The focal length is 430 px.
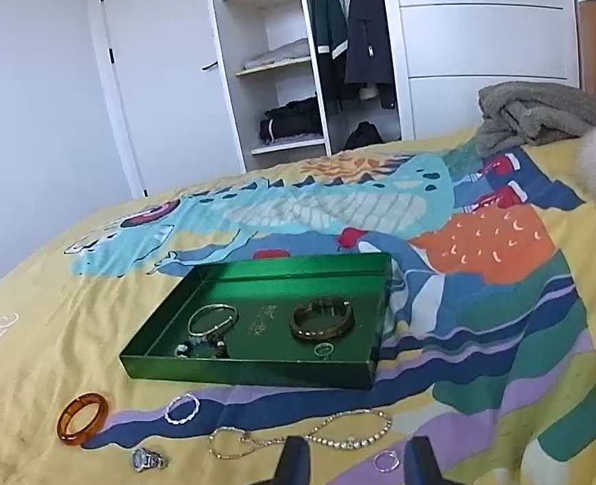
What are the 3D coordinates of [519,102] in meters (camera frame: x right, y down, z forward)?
(0.451, -0.324, 0.786)

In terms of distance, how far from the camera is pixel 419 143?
129.4 centimetres

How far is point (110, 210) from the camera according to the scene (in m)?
1.489

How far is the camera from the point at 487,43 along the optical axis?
139.0cm

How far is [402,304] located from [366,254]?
10.1 cm

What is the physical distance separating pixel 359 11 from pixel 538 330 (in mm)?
1570

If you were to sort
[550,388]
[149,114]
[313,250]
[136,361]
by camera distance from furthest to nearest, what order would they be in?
[149,114]
[313,250]
[136,361]
[550,388]

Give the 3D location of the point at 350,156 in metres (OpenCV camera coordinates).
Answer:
(0.155, -0.271, 1.295)

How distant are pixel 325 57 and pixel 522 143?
43.84 inches

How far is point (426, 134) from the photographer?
1.610 meters

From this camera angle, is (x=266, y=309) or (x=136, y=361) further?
(x=266, y=309)

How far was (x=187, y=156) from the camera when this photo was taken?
102.53 inches

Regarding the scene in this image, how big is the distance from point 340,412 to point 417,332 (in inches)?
4.93

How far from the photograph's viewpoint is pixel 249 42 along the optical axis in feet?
6.354

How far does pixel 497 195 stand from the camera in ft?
2.164

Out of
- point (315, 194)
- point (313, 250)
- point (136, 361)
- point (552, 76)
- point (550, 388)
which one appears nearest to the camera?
point (550, 388)

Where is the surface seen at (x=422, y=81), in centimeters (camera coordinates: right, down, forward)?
(45.6, -65.1, 153.5)

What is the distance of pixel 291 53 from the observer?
1.758 m

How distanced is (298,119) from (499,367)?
1.701 meters

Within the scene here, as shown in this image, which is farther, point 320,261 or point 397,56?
point 397,56

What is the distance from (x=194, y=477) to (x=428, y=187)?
2.363ft

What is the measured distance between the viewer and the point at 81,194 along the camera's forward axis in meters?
2.385

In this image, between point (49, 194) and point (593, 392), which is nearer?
point (593, 392)
